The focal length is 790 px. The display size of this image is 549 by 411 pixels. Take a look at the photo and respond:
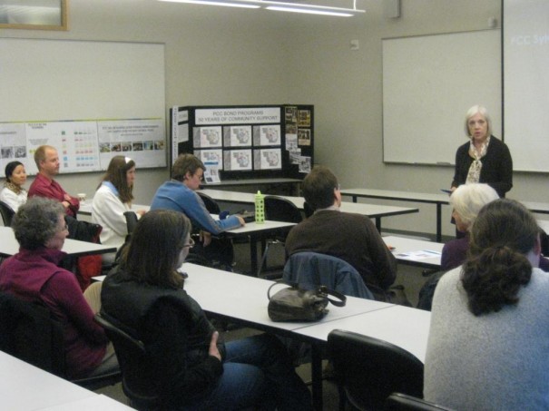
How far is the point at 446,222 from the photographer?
339 inches

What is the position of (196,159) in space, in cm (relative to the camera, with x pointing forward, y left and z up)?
(539, 53, 31)

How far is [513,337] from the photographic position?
74.2 inches

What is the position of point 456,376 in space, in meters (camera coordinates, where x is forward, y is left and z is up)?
(1.95, -0.45, -0.42)

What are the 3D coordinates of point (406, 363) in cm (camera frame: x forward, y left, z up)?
(228, -38, -45)

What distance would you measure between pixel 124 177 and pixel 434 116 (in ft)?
13.7

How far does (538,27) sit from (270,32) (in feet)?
12.1

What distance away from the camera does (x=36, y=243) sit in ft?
10.1

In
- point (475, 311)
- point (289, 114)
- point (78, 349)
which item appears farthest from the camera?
point (289, 114)

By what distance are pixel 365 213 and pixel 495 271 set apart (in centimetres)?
432

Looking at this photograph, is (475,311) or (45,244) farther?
(45,244)

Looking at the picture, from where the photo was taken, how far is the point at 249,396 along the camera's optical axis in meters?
2.83

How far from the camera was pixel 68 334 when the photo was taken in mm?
2992

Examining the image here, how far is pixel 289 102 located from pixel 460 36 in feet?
9.07

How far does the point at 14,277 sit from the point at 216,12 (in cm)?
696

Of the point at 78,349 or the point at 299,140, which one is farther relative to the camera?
the point at 299,140

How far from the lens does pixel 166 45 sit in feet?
29.9

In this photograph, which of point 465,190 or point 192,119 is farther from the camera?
point 192,119

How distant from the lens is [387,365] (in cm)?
233

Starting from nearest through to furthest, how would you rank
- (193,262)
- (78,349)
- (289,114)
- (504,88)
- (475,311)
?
1. (475,311)
2. (78,349)
3. (193,262)
4. (504,88)
5. (289,114)

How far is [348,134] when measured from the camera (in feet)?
31.4

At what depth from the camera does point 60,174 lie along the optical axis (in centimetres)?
840

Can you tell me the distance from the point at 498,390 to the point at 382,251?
5.86ft
